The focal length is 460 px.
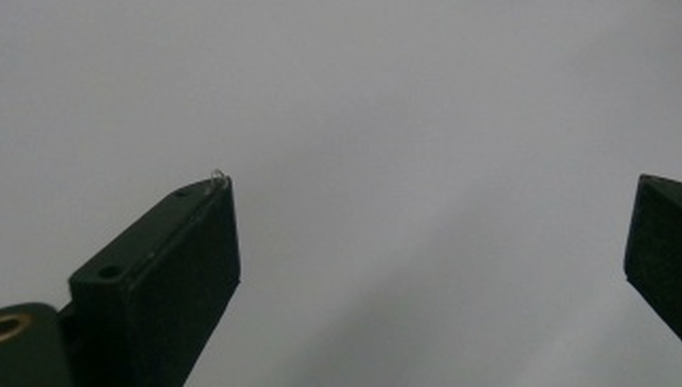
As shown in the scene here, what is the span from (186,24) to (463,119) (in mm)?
156

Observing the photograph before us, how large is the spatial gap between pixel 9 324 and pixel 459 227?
0.432ft

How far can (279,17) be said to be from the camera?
9.65 inches

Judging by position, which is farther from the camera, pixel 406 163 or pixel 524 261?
pixel 406 163

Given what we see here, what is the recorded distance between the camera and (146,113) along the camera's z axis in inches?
8.33

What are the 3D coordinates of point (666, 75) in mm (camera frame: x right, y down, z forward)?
(153, -55, 199)

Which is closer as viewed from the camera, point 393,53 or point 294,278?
point 294,278

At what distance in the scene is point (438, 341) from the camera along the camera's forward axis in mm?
143

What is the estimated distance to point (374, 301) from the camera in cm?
15.2

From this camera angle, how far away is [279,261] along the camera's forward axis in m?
0.164

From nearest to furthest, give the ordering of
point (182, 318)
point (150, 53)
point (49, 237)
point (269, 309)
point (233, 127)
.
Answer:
point (182, 318)
point (269, 309)
point (49, 237)
point (233, 127)
point (150, 53)

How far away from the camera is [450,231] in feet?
0.537

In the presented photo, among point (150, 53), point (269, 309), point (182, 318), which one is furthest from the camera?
point (150, 53)

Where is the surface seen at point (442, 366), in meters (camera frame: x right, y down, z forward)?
(0.031, 0.052, 0.139)

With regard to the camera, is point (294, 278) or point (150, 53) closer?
point (294, 278)

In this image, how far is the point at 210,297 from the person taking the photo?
86mm

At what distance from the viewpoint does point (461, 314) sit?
14.7cm

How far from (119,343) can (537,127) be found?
174 mm

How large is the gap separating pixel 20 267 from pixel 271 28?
0.151 m

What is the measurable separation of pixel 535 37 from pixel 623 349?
0.505 feet

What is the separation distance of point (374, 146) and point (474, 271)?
0.215 ft

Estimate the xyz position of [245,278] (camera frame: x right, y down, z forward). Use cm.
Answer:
(-3.2, 2.9, 16.1)

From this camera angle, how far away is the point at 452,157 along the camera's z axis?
0.598ft
